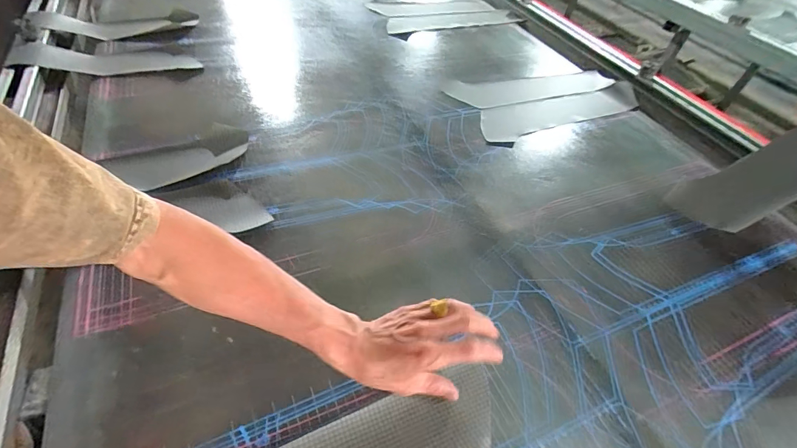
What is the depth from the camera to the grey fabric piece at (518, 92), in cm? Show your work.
Edge pixels: (444, 93), (616, 81)
Real size across the line of sight ≈ 38.1 cm
Size in pixels = √((616 - 444)² + (93 - 81)²) = 172 px
Focal length ≈ 380 px
Depth = focal length · real size / size in pixels = 380 · 38.1 / 172 = 84.2 cm
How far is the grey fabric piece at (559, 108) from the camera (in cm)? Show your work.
Edge pixels: (481, 130), (635, 97)
Real size across the line of sight ≈ 32.9 cm
Size in pixels = √((635 - 481)² + (130 - 97)²) = 157 px
Depth = focal length · real size / size in pixels = 380 · 32.9 / 157 = 79.6 cm
